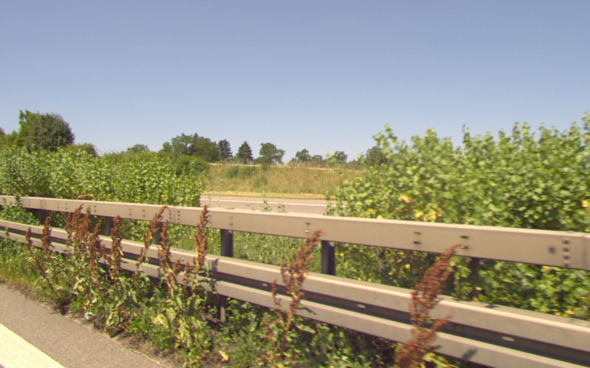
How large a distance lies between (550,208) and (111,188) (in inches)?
719

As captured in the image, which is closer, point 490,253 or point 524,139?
point 490,253

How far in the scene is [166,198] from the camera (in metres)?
8.82

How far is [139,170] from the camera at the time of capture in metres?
9.16

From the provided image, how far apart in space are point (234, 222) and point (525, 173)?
520 centimetres

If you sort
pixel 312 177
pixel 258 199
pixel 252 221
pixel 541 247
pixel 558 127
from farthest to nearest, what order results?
pixel 312 177 → pixel 252 221 → pixel 258 199 → pixel 558 127 → pixel 541 247

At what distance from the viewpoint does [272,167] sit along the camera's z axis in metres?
42.3

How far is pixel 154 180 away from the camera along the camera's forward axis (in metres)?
9.22

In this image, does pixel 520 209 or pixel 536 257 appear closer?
pixel 536 257

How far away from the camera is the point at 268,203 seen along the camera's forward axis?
6707 mm

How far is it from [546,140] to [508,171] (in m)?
0.41

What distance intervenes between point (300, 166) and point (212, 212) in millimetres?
31438

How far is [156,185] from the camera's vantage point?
8729mm

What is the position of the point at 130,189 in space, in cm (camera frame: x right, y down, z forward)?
(-284, 9, 845)

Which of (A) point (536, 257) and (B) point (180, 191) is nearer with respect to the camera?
(A) point (536, 257)

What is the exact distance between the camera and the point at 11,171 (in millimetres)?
9185

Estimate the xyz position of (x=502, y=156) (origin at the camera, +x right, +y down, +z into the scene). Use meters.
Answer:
(1.83, -0.24, 4.02)

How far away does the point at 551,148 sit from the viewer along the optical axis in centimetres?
379

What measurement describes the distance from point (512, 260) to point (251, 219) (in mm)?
4521

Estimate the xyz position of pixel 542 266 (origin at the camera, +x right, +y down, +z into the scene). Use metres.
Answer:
(1.33, 0.43, 2.45)

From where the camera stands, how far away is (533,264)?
2320mm

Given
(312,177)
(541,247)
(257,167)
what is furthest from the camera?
(257,167)

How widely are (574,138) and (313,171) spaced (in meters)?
34.3
